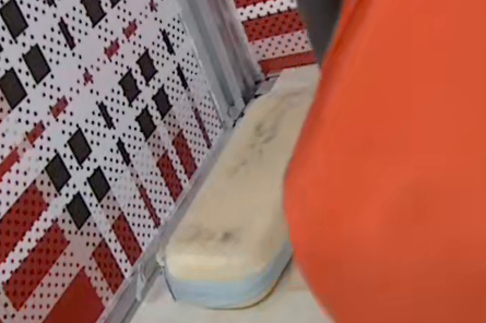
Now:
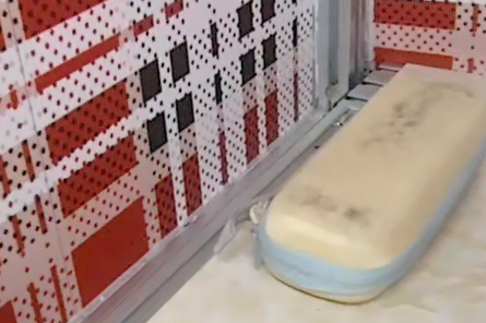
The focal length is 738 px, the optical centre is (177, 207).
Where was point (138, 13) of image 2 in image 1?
[27, 125]
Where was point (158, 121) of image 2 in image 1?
[77, 201]
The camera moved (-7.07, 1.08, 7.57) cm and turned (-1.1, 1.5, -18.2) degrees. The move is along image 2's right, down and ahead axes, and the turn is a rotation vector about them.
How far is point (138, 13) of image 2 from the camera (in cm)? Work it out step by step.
In image 1: (27, 125)
Lens distortion: small, but non-square pixels can throw off triangulation
Depth by eye ≈ 43.6 cm
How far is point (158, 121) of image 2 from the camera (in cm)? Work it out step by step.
In image 1: (77, 201)
Lens distortion: small, but non-square pixels can throw off triangulation
Depth by eye ≈ 47.4 cm
